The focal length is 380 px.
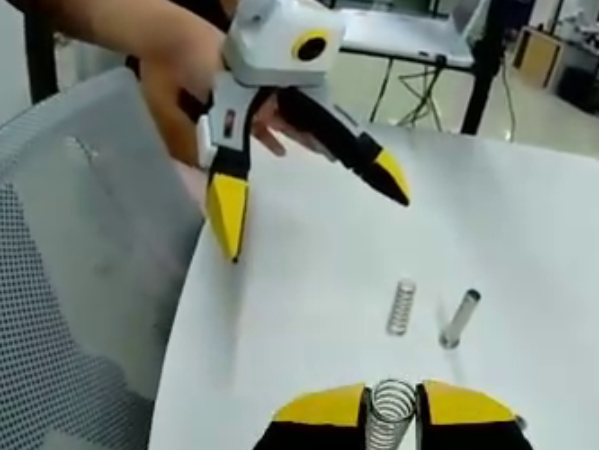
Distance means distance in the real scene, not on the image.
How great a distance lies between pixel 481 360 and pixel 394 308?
8.4 centimetres

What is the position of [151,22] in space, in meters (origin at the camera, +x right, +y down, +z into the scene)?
(-0.131, -0.164, 0.271)

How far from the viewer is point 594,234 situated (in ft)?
1.329

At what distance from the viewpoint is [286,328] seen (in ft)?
0.948

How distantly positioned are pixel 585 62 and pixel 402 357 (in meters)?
4.996

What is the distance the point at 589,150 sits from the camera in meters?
2.599

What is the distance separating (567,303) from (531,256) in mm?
73

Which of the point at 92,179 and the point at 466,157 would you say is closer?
the point at 92,179

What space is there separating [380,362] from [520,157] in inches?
19.61

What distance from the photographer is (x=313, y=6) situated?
0.766 ft

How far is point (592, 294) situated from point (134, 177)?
469 millimetres

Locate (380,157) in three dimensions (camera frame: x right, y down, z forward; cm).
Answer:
(6.4, -5.4, 29.8)

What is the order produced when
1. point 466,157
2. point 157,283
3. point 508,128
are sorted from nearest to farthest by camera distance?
point 157,283, point 466,157, point 508,128

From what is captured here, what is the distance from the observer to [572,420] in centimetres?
20.9

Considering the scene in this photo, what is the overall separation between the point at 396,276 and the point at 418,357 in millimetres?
89

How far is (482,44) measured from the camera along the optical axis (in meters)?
0.595

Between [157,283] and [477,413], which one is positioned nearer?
[477,413]

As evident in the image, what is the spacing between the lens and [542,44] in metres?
3.734

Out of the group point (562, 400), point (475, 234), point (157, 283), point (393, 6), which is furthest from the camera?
point (393, 6)

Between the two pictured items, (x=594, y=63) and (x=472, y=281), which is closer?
(x=472, y=281)

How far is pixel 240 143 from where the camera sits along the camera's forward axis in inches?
9.39

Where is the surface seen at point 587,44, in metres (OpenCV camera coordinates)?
(3.463, -2.328, 3.368)

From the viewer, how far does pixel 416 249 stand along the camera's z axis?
0.370 m
